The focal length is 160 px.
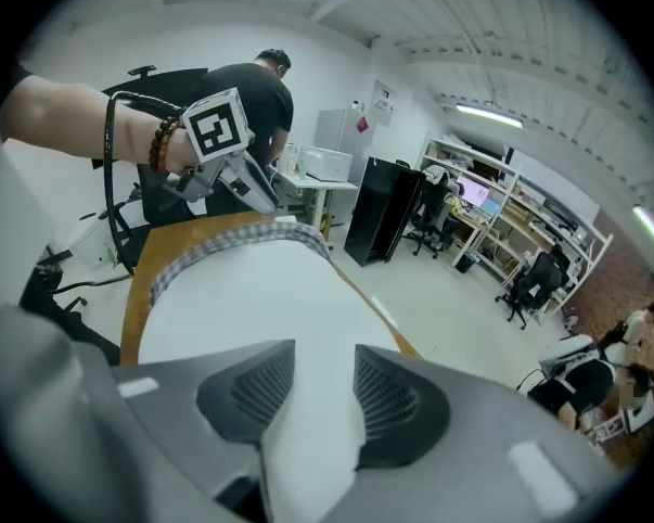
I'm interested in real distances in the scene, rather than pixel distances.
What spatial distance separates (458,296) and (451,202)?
3.799 ft

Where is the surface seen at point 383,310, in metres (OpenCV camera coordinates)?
(0.471, 0.414, 1.322)

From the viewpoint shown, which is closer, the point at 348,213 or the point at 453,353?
the point at 453,353

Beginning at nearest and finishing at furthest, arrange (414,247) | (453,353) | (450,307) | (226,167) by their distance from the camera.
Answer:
(226,167)
(453,353)
(450,307)
(414,247)

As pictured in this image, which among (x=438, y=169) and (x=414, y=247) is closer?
(x=438, y=169)

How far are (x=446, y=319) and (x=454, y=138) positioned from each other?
3.861 m

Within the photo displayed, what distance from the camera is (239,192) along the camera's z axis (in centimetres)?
22.6

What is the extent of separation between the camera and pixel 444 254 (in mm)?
2337

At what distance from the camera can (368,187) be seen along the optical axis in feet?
4.579

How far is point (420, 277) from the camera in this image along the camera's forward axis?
1768 millimetres

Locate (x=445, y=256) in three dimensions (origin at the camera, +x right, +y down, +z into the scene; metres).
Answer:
(1.865, -0.076, 2.295)

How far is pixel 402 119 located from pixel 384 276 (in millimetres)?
2561

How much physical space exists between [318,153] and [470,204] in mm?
2536

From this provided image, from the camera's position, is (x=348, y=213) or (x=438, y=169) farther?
(x=348, y=213)

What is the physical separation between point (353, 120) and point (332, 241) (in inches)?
54.67

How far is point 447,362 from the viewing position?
98.7 centimetres

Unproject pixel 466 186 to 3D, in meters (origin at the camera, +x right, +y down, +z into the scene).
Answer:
(2.285, -1.235, 2.087)

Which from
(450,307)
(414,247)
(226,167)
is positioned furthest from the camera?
(414,247)

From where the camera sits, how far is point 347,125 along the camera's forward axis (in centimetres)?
144.4

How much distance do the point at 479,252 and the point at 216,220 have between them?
3.733 meters

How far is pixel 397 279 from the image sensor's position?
1.673 m

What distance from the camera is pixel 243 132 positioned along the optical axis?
0.528 feet

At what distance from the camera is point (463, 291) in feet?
5.600
